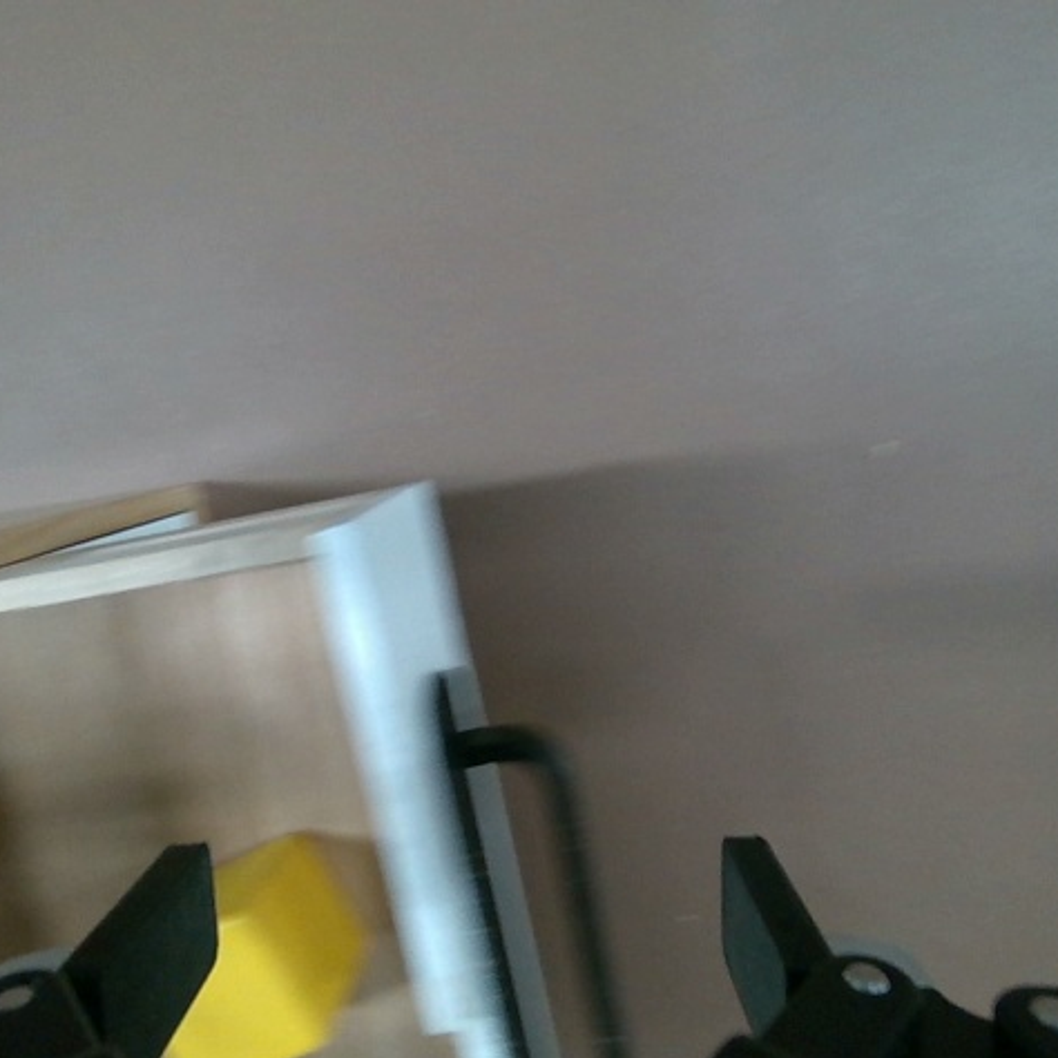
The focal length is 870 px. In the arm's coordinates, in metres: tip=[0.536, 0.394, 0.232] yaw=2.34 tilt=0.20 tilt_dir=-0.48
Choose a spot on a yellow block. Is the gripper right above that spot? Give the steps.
Yellow block: at (284, 976)
Spot straight below the gripper: (597, 578)
Offset right in the picture ≈ -0.076 m
Offset up in the picture ≈ -0.088 m
Picture right, in the arm's axes = (cos(yaw), sin(yaw)) = (cos(2.34), sin(2.34)) = (-0.696, 0.718)
Picture up, in the arm's axes = (-sin(yaw), cos(yaw)) = (-0.718, -0.696)
Move = offset right × picture right + offset up × picture up = -0.076 × (-0.696, 0.718) + (-0.088) × (-0.718, -0.696) = (0.116, 0.007) m
New position = tip + move = (0.536, 0.394) + (0.116, 0.007) = (0.652, 0.401) m
Length of the move = √(0.116² + 0.007²) = 0.116 m
Lined up (within 0.02 m)? 0.116 ≥ 0.02, so no
